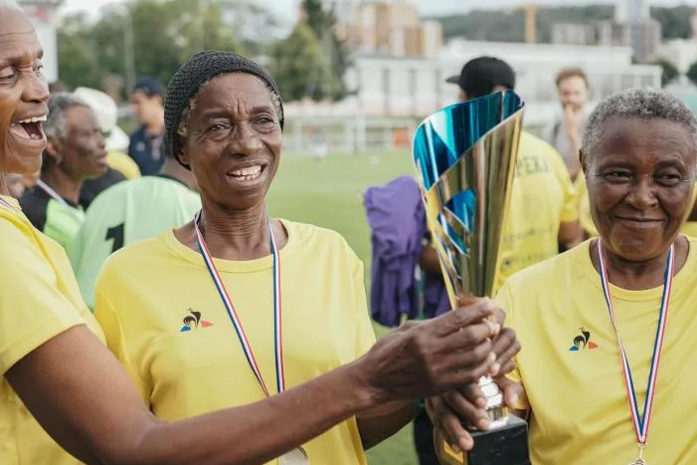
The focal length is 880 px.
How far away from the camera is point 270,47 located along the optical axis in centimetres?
7694

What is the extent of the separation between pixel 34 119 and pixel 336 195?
20210 millimetres

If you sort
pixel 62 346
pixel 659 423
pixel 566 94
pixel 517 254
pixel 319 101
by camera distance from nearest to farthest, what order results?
pixel 62 346, pixel 659 423, pixel 517 254, pixel 566 94, pixel 319 101

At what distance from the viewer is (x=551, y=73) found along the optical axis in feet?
220

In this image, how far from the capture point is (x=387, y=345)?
1.61m

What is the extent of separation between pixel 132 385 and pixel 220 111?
956 millimetres

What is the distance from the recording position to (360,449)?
2.36 meters

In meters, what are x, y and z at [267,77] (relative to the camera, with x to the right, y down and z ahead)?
(-0.23, -0.44, 2.51)

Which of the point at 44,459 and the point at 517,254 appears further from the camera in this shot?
the point at 517,254

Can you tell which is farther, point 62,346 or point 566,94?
point 566,94

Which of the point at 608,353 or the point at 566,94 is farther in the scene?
the point at 566,94

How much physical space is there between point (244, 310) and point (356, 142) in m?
46.9

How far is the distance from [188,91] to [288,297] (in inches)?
25.0

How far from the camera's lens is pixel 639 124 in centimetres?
236

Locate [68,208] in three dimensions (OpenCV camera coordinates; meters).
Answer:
(-1.54, -0.13, 4.84)

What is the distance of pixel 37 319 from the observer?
1613mm

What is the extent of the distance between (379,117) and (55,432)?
6840 centimetres

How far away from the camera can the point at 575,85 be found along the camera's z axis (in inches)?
270

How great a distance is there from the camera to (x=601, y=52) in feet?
237

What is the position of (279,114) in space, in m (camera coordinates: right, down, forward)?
(-0.20, -0.35, 2.58)

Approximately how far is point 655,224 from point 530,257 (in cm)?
223

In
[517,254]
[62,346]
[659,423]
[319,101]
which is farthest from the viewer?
[319,101]

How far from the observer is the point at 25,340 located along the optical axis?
5.24 ft
